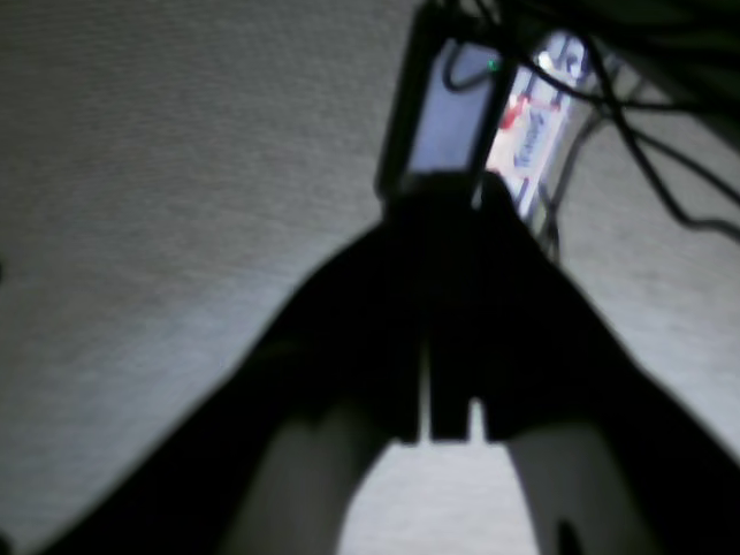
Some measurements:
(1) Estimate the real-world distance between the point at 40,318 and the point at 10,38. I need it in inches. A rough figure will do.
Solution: approx. 12 in
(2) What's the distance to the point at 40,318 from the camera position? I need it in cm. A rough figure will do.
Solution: approx. 77 cm
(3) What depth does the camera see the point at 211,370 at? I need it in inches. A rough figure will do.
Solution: approx. 32 in
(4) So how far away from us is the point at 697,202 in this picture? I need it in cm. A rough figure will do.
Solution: approx. 69 cm
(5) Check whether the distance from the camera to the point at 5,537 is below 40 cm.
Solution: no
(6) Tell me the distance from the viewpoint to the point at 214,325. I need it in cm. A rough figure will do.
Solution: approx. 77 cm
